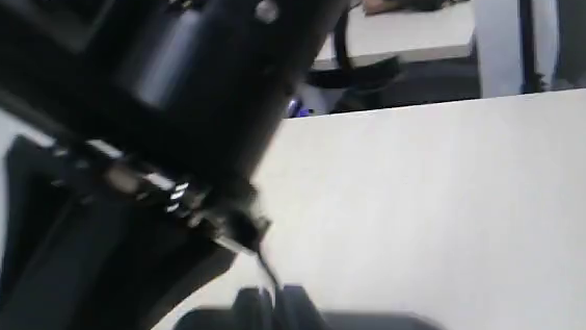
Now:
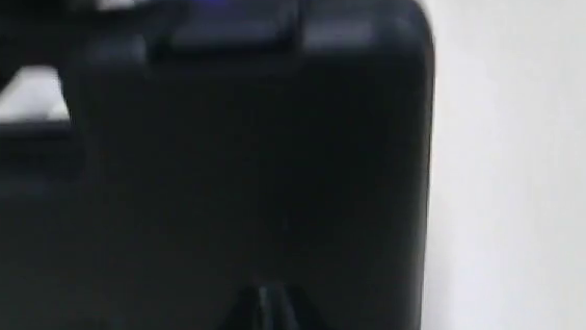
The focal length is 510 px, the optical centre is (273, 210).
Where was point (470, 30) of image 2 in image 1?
[542, 139]
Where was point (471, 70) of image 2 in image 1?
[543, 181]
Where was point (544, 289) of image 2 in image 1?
out of view
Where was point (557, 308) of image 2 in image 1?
out of view
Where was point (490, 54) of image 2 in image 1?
[563, 165]
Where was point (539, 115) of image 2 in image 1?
out of view
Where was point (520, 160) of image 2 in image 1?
out of view
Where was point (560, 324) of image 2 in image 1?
out of view
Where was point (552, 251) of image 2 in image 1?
out of view
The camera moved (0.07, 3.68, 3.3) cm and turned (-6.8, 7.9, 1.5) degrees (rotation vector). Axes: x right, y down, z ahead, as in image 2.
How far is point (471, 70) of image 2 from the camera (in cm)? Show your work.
Match in image 1: (543, 181)
Lens distortion: small
Without the rotation = (543, 181) rotated by (6.8, -7.9, -1.5) degrees = (460, 117)
Parallax in y = 117 − 70 = 47 px
Pixels from centre = 117 − 210 = -93 px
Depth = (focal length × move down − pixels from centre × move ahead) / parallax = (510 × 3.68 − (-93) × 3.3) / 47 = (1876.8 − (-306.9)) / 47 = 2183.7 / 47 = 46.5 cm
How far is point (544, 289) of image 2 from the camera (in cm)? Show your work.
Match in image 1: out of view, so can't triangulate
Estimated depth ≈ 28.7 cm
